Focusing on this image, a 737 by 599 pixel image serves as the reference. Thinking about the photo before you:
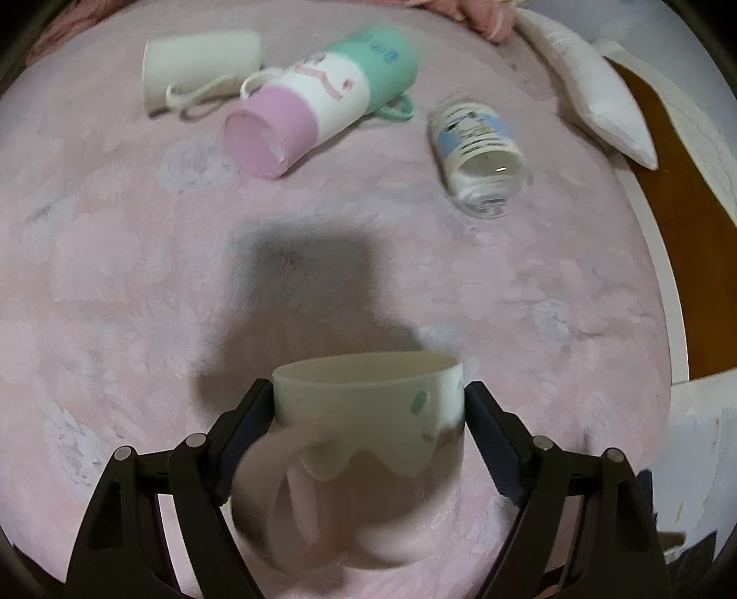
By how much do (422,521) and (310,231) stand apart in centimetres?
18.0

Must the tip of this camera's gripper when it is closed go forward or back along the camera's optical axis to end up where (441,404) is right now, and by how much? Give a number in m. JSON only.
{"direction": "back", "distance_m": 0.042}

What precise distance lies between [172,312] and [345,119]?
189 mm

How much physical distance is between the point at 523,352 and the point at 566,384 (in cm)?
7.8

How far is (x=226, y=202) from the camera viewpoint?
173 mm

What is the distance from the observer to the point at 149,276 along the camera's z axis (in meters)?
0.141

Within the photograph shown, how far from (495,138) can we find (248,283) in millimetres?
231

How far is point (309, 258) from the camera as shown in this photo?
7.20 inches

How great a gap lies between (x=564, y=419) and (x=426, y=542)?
223mm

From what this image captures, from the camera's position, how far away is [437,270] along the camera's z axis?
0.216 meters

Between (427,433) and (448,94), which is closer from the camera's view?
(427,433)

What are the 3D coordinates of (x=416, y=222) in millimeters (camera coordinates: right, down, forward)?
(41, -70, 224)

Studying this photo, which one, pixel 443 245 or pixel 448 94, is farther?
pixel 448 94

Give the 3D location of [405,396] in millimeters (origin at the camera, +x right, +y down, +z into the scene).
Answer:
(12, 27, 83)

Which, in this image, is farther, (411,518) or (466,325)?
(466,325)

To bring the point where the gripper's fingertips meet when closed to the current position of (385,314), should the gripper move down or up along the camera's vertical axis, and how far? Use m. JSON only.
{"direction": "up", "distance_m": 0.030}

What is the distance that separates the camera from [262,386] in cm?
10.4

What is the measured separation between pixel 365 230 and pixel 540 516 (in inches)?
7.77

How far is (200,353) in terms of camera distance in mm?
142

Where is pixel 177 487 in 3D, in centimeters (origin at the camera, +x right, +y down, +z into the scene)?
(-4.9, 4.6, 4.9)

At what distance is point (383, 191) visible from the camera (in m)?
0.223

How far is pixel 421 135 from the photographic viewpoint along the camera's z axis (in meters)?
0.267

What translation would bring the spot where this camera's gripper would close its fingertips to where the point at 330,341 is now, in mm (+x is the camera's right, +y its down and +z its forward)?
(-22, -14, 41)

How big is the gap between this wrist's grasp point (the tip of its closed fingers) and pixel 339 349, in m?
0.045

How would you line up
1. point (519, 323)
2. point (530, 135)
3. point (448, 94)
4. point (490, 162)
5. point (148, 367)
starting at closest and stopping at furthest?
point (148, 367) → point (490, 162) → point (519, 323) → point (448, 94) → point (530, 135)

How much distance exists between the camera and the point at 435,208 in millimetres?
238

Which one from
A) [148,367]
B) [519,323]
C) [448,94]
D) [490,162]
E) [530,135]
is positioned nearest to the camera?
[148,367]
